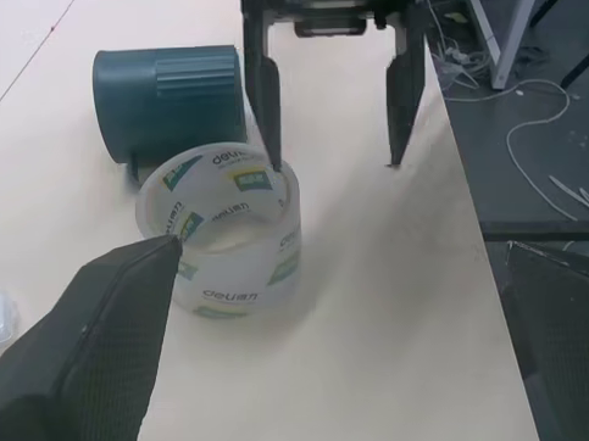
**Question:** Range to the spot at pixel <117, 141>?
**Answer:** Approx. 31.8 centimeters

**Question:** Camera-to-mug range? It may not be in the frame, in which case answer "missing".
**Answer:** Approx. 30.7 centimeters

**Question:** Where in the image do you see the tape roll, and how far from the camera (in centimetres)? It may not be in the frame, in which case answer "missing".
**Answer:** <224, 230>, 29.0 centimeters

